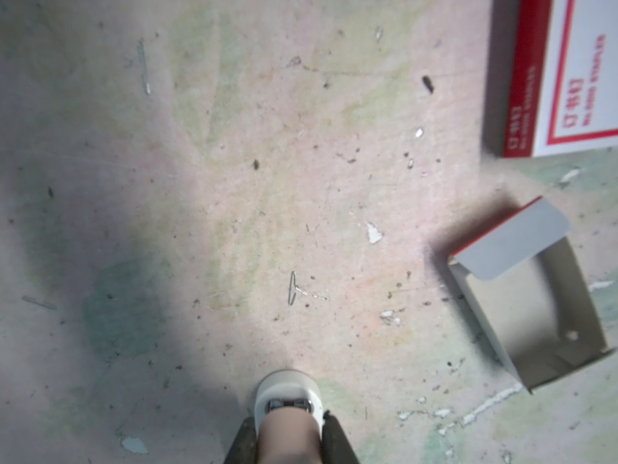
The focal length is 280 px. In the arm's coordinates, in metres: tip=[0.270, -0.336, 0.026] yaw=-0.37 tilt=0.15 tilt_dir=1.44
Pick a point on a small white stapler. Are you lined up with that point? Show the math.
Small white stapler: at (288, 387)
Spot straight below the gripper: (285, 428)
Offset right in the picture ~ 0.001 m
Offset up in the picture ~ 0.001 m
Picture right, in the arm's axes = (cos(yaw), sin(yaw)) = (cos(-0.37), sin(-0.37)) = (0.932, -0.362)
Picture up, in the arm's axes = (-sin(yaw), cos(yaw)) = (0.362, 0.932)
Move = offset right * picture right + offset up * picture up = 0.001 * (0.932, -0.362) + 0.001 * (0.362, 0.932) = (0.001, 0.001) m
Target = tip + move = (0.270, -0.336) + (0.001, 0.001) = (0.271, -0.335) m
Distance to move = sqrt(0.001**2 + 0.001**2) = 0.001 m
Lined up (within 0.02 m)? 0.001 < 0.02, so yes
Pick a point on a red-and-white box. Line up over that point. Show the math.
Red-and-white box: at (586, 72)
Spot straight below the gripper: (285, 428)
Offset right in the picture ~ 0.074 m
Offset up in the picture ~ 0.100 m
Picture right, in the arm's axes = (cos(yaw), sin(yaw)) = (cos(-0.37), sin(-0.37)) = (0.932, -0.362)
Picture up, in the arm's axes = (-sin(yaw), cos(yaw)) = (0.362, 0.932)
Move = offset right * picture right + offset up * picture up = 0.074 * (0.932, -0.362) + 0.100 * (0.362, 0.932) = (0.105, 0.066) m
Target = tip + move = (0.270, -0.336) + (0.105, 0.066) = (0.375, -0.270) m
Distance to move = sqrt(0.105**2 + 0.066**2) = 0.124 m
Lined up before the move (within 0.02 m)? 0.124 >= 0.02, so no
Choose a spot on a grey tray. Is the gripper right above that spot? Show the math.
Grey tray: at (523, 294)
Spot straight below the gripper: (285, 428)
Offset right in the picture ~ 0.086 m
Offset up in the picture ~ 0.038 m
Picture right, in the arm's axes = (cos(yaw), sin(yaw)) = (cos(-0.37), sin(-0.37)) = (0.932, -0.362)
Picture up, in the arm's axes = (-sin(yaw), cos(yaw)) = (0.362, 0.932)
Move = offset right * picture right + offset up * picture up = 0.086 * (0.932, -0.362) + 0.038 * (0.362, 0.932) = (0.094, 0.004) m
Target = tip + move = (0.270, -0.336) + (0.094, 0.004) = (0.364, -0.332) m
Distance to move = sqrt(0.094**2 + 0.004**2) = 0.094 m
Lined up (within 0.02 m)? 0.094 >= 0.02, so no
